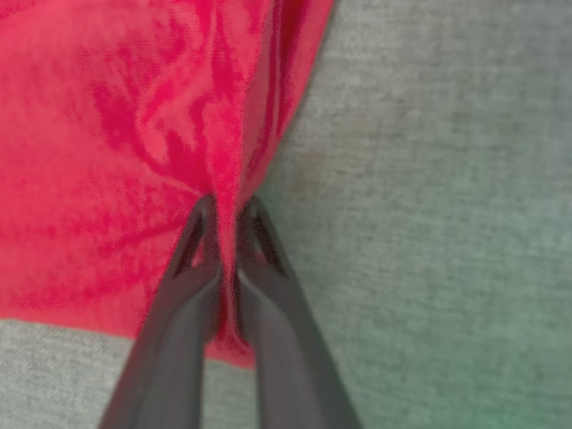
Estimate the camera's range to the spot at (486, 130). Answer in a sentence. The spot at (486, 130) is at a depth of 7.8 cm.
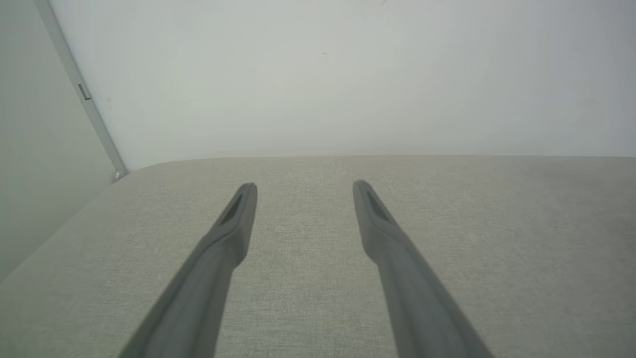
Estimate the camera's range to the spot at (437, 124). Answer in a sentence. The spot at (437, 124) is at a depth of 58.6 cm.
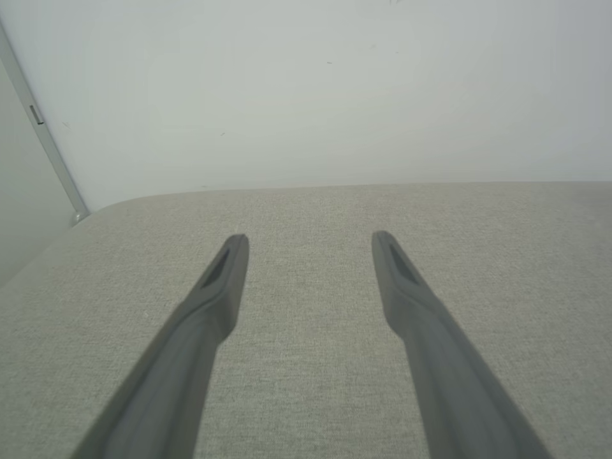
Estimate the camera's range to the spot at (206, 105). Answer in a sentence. The spot at (206, 105) is at a depth of 58.8 cm.
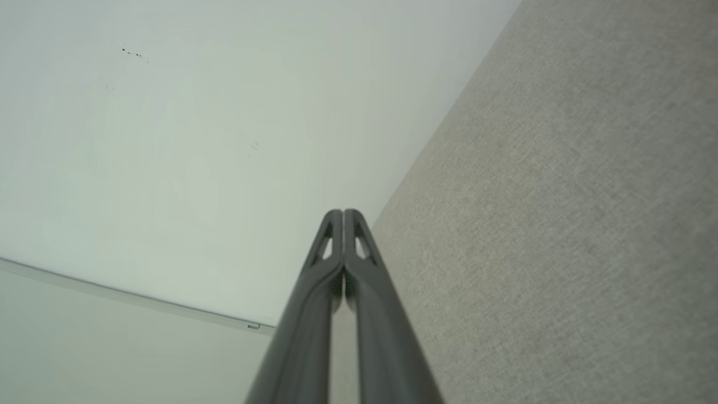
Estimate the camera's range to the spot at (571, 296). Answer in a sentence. The spot at (571, 296) is at a depth of 17.6 cm.
